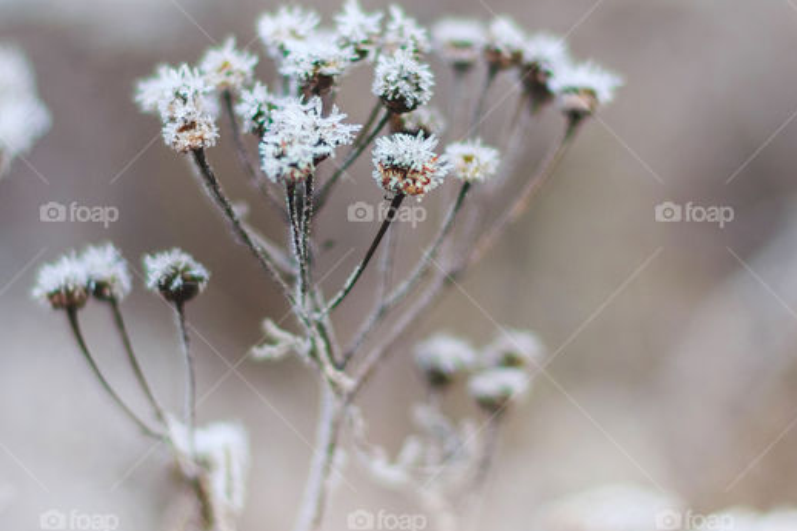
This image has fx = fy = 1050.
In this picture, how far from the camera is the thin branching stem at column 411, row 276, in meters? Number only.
0.122
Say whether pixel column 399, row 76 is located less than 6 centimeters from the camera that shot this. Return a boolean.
False
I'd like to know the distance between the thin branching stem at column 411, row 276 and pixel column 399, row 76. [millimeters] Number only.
24
